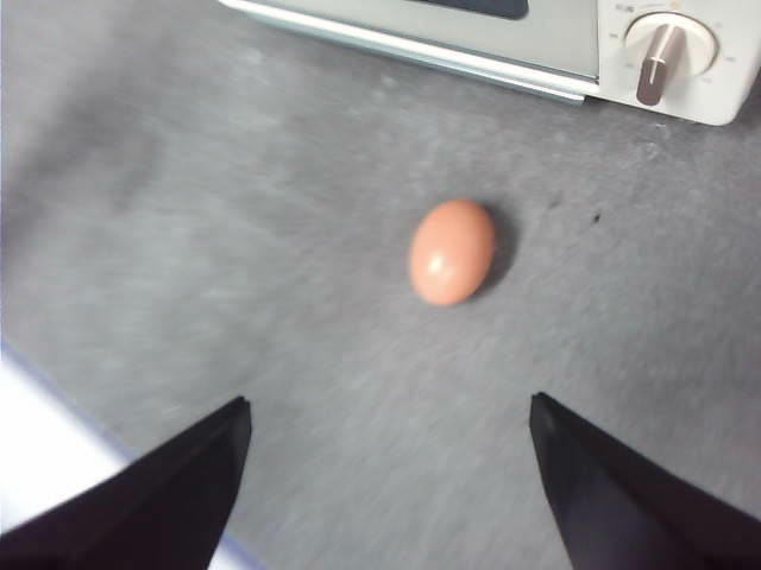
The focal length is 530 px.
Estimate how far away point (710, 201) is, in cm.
27.7
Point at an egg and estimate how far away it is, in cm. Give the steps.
Pixel: (452, 252)
Endpoints: (448, 304), (456, 200)
Size in pixels = √((456 - 448)² + (304 - 200)²) = 104 px
Physical size ≈ 5.6 cm
Distance = focal length · physical size / size in pixels = 530 · 5.6 / 104 = 28.5 cm
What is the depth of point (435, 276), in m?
0.281
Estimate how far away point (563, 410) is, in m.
0.111
